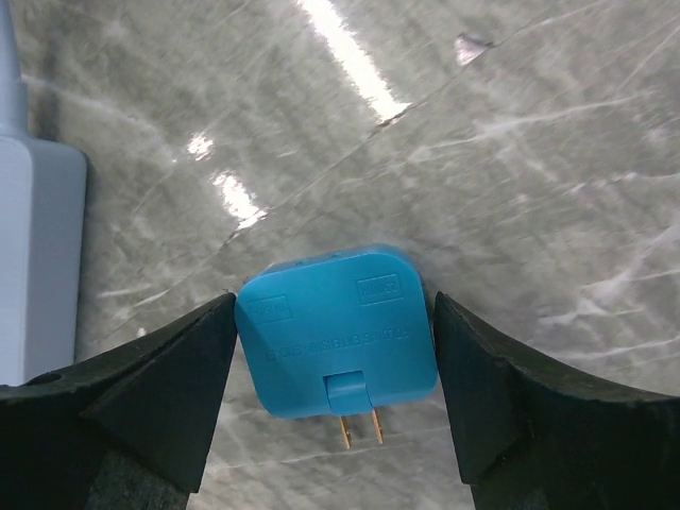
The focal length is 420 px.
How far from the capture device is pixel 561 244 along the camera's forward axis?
0.142 m

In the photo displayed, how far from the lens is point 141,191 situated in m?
0.155

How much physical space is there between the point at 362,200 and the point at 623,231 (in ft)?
0.289

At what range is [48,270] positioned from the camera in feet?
0.471

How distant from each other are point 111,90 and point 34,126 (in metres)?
0.035

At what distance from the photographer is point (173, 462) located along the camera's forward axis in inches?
3.81

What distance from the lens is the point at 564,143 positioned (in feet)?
0.445

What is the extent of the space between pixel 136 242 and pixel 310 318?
0.077 meters

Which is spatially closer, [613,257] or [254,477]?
[613,257]

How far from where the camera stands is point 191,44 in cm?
14.3

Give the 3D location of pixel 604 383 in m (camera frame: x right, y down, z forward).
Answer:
(0.047, 0.024, 0.076)

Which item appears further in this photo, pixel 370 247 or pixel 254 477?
pixel 254 477

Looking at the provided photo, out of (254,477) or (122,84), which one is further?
(254,477)

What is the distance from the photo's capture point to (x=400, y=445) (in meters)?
0.164

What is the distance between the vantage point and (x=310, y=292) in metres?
0.136

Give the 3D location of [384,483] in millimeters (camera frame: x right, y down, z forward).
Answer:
(15, 94, 168)

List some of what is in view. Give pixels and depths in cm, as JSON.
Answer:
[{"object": "blue two-prong plug", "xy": [335, 328], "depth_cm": 13.7}]

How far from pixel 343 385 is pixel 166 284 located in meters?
0.079
